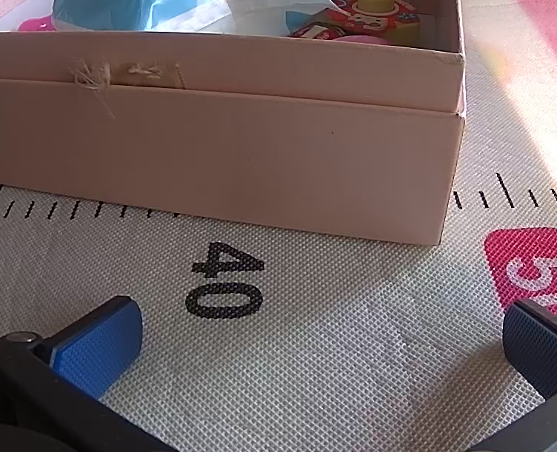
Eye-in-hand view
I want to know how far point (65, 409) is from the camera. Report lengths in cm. 7.0 centimeters.
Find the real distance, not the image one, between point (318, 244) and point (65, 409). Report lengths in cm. 11.9 centimeters.
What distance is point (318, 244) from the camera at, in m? 0.180 meters.
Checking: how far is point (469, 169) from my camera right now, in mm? 206 millimeters.
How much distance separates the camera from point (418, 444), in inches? 5.1 inches.
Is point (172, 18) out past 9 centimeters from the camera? Yes.
